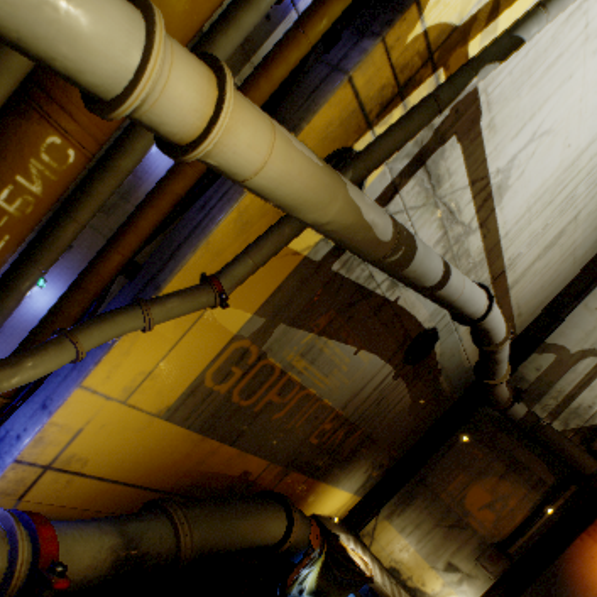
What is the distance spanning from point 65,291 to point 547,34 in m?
6.47

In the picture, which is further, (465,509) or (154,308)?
(465,509)

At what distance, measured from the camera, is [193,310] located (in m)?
5.33

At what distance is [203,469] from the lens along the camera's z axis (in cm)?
769

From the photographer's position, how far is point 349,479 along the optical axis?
11628 millimetres

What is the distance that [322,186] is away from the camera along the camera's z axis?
438 centimetres

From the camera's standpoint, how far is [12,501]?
560 centimetres

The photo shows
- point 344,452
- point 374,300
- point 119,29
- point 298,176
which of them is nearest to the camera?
point 119,29

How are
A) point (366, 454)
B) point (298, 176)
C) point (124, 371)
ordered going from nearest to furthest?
point (298, 176), point (124, 371), point (366, 454)

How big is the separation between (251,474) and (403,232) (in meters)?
5.08

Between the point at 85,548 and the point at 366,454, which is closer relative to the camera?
the point at 85,548

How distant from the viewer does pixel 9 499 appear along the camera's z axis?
18.2 feet

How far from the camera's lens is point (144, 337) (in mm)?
5647

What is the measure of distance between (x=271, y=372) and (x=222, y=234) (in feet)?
8.29

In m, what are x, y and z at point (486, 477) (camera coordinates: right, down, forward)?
(4.37, 4.24, 12.19)

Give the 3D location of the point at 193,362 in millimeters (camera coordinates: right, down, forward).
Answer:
(-1252, 799, 6338)

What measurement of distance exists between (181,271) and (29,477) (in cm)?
283

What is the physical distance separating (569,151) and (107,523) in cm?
897

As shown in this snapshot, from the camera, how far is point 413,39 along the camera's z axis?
5.95 metres

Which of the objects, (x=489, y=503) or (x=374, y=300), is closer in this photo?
(x=374, y=300)

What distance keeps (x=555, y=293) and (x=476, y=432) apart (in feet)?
12.4

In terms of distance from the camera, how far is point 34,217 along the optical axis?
410 centimetres

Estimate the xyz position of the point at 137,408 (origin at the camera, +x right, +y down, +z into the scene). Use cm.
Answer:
(-188, 131, 613)
